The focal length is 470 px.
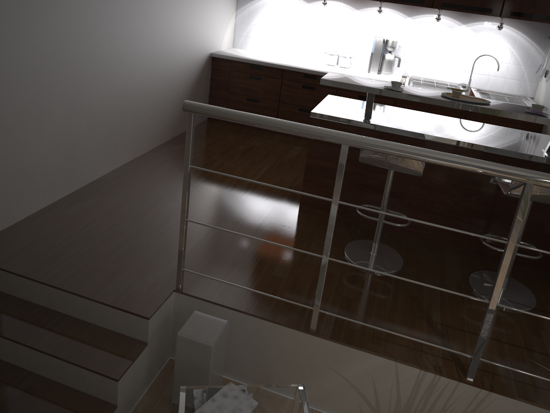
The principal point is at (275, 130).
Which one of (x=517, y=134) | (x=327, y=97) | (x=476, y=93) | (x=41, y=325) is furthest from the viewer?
(x=476, y=93)

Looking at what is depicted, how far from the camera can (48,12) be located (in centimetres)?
289

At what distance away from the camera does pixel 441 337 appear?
8.01 feet

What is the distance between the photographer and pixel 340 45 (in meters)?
5.52

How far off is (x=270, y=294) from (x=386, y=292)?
2.28ft

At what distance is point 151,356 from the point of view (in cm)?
243

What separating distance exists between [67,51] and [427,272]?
109 inches

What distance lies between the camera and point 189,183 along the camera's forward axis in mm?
2381

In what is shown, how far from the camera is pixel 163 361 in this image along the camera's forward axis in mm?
2600

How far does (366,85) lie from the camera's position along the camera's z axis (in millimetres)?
3106

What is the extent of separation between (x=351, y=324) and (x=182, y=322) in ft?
3.01

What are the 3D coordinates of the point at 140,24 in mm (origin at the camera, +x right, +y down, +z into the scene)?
(-1106, -876, 3868)

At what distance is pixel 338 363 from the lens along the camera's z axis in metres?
2.36

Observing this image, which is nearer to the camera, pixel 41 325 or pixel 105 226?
pixel 41 325

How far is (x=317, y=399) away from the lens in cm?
245

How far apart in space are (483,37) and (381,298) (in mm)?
3476

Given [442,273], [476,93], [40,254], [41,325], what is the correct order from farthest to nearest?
1. [476,93]
2. [442,273]
3. [40,254]
4. [41,325]

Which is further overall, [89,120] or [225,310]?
[89,120]

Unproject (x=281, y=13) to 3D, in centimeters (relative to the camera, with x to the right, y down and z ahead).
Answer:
(7, -141, 563)

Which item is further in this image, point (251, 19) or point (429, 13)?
point (251, 19)

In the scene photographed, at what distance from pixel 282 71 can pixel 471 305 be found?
3123 mm

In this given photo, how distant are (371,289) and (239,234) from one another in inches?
37.2

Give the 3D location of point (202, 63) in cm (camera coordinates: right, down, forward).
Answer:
(-79, -74, 517)
